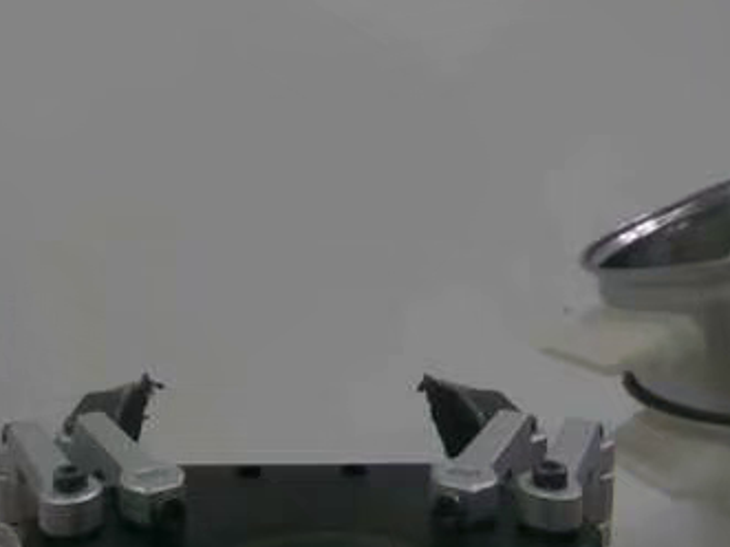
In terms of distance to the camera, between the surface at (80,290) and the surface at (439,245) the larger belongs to the surface at (439,245).
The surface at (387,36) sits 587 millimetres from the camera.
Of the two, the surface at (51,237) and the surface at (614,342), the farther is the surface at (51,237).
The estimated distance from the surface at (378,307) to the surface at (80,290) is 238 millimetres.
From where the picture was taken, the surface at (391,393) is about 617 millimetres away.
